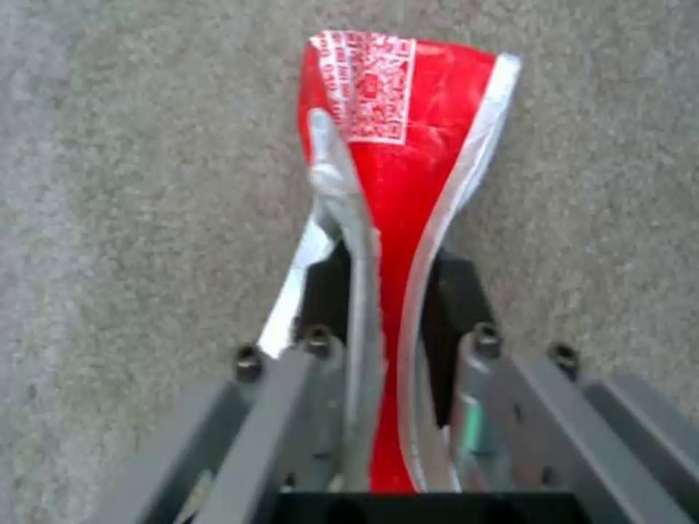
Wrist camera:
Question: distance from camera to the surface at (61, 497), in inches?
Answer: 5.3

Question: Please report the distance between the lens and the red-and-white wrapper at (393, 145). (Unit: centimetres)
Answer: 11.5

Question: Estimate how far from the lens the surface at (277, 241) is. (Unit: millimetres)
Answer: 134

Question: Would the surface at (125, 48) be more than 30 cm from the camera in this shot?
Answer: No

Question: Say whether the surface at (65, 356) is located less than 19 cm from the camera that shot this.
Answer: Yes

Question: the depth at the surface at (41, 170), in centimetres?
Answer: 13.1

